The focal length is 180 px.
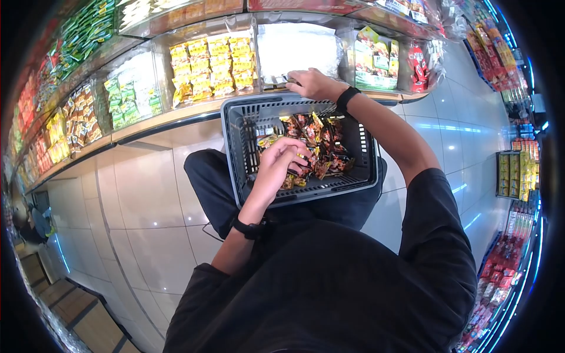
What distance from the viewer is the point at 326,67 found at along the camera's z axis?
51.7cm

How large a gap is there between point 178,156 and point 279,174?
37.07 inches

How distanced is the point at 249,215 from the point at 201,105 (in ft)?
1.278

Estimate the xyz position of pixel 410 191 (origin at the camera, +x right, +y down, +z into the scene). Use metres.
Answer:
(0.219, 0.024, 0.238)

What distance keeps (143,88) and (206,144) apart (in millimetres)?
566

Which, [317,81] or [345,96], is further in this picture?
[317,81]

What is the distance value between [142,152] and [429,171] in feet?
4.637

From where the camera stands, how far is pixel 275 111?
0.692 m

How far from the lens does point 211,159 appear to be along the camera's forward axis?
55.7 cm

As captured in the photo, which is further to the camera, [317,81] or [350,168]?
[350,168]

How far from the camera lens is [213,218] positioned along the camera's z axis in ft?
1.705

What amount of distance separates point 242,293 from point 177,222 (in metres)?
1.062

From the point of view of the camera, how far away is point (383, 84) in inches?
21.37

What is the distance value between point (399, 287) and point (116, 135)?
0.903m

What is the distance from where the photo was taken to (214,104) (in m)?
0.517

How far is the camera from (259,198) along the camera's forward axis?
340mm

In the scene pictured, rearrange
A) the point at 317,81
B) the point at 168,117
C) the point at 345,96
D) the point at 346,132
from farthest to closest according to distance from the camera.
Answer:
the point at 346,132 > the point at 168,117 > the point at 317,81 > the point at 345,96

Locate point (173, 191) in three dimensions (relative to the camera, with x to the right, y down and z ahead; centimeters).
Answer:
(-68.1, 9.8, 105.5)

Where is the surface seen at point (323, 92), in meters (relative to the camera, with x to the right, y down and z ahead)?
(0.110, -0.198, 0.383)

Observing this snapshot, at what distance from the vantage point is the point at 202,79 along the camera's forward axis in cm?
49.9

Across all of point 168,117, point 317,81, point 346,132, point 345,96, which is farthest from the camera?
point 346,132

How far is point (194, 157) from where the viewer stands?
0.553 meters
